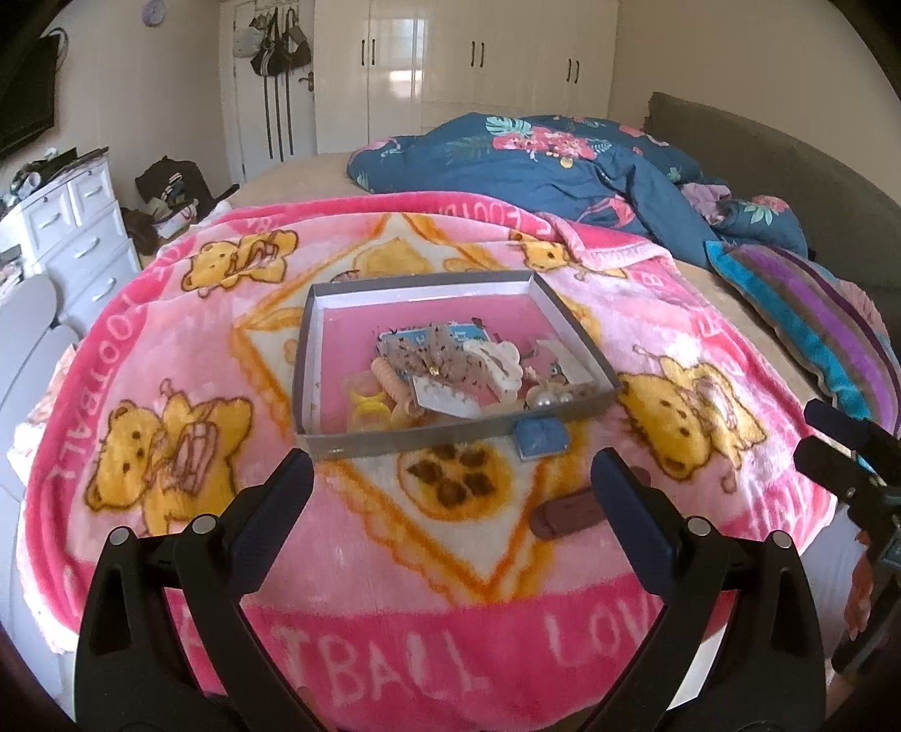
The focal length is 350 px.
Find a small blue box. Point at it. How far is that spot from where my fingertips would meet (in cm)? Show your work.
Where the fingertips would meet: pixel (449, 449), depth ≈ 13.1 cm
Small blue box: pixel (539, 436), depth ≈ 27.8 cm
Ahead = object depth - fingertip depth = 27.8 - 13.1 = 14.7 cm
Right of the fingertips ≈ 7.4 cm
Down from the fingertips ≈ 2.9 cm
Distance = sqrt(ahead^2 + right^2 + down^2) = sqrt(14.7^2 + 7.4^2 + 2.9^2) = 16.7 cm
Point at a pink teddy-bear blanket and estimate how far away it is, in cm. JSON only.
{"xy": [169, 349], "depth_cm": 33.5}
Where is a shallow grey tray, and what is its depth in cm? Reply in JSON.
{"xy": [417, 438], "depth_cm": 27.4}
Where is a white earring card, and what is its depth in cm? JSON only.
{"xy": [450, 401], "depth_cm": 28.8}
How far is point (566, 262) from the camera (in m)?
0.562
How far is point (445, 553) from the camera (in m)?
0.218
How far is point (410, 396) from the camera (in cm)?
29.4
